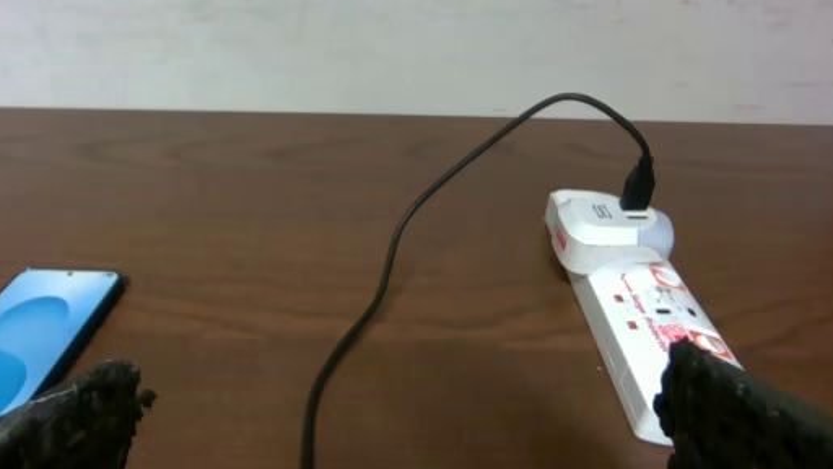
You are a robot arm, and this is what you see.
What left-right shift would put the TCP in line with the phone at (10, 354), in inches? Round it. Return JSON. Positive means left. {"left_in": 8}
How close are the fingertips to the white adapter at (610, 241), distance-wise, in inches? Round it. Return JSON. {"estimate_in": 11}
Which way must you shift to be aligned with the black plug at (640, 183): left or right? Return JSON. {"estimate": "right"}
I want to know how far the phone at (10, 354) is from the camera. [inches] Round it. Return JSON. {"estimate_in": 12}
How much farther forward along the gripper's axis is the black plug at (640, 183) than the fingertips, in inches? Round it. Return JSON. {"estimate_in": 9}
